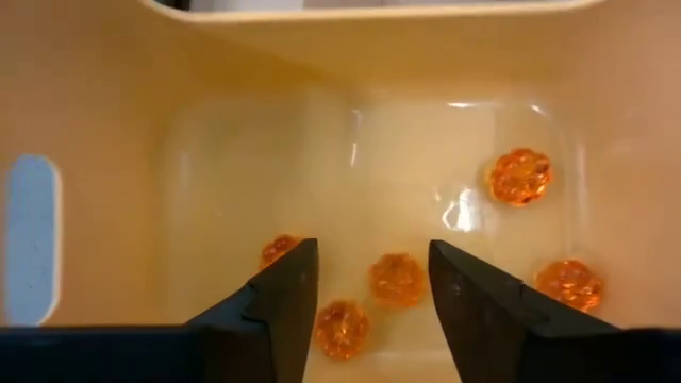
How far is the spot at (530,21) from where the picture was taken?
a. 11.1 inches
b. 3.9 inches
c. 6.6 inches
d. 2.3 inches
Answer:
b.
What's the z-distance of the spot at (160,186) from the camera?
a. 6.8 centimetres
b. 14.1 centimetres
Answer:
b.
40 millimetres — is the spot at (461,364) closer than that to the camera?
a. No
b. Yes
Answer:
a.
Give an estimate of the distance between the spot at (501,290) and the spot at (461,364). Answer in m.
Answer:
0.026 metres
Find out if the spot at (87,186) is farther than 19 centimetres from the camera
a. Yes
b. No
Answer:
b.
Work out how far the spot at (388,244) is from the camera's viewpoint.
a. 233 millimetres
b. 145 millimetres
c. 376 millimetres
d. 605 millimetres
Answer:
b.
